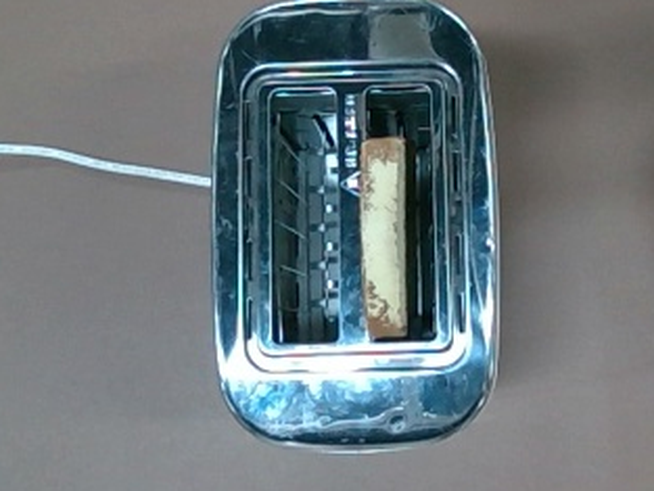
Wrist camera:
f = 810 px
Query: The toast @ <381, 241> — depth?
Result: 40.5 cm.
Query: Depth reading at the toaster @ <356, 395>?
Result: 42.7 cm.
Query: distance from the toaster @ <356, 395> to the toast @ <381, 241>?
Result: 8.5 cm.
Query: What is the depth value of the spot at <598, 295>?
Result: 59.2 cm.
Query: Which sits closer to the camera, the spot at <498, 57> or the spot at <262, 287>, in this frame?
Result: The spot at <262, 287>.
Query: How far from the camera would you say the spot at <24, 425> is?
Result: 63.4 cm.
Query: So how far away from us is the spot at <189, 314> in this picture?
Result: 62.7 cm.
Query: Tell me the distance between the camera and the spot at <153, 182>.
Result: 64.0 cm.
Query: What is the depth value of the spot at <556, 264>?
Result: 59.8 cm.
